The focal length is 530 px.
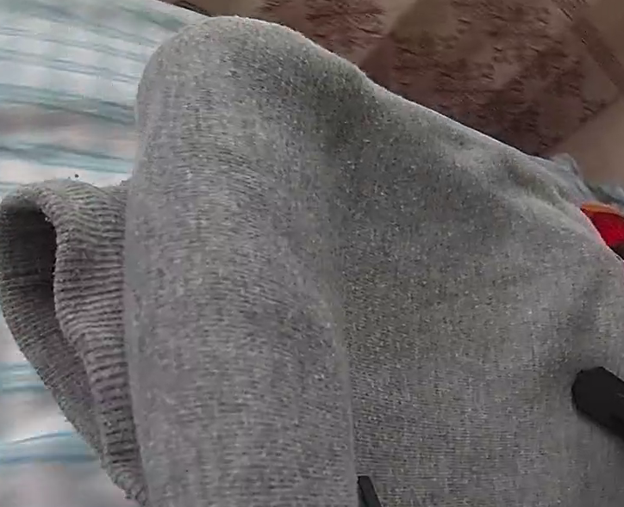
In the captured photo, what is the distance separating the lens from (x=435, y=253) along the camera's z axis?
0.549ft

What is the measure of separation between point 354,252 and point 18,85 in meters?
0.255

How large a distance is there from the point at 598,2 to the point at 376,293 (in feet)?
3.542

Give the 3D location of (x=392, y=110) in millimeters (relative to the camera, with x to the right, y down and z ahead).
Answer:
(27, -48, 171)

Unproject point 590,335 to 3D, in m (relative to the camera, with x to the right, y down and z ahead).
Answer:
(0.114, 0.028, 0.193)

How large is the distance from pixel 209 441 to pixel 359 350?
0.213ft

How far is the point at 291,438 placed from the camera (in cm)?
8.6

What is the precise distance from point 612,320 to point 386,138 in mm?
127

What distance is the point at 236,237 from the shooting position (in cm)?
10.0

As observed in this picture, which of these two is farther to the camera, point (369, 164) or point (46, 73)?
point (46, 73)

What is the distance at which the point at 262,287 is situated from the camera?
9.7cm

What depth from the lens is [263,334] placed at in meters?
0.092

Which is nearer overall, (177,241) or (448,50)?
(177,241)

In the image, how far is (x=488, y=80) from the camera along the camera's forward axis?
0.975 meters

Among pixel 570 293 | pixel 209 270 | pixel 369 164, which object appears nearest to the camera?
pixel 209 270

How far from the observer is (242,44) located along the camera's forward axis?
0.131 metres

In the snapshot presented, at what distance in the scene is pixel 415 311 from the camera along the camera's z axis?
0.155 metres

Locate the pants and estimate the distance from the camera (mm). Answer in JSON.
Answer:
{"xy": [265, 331], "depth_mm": 93}
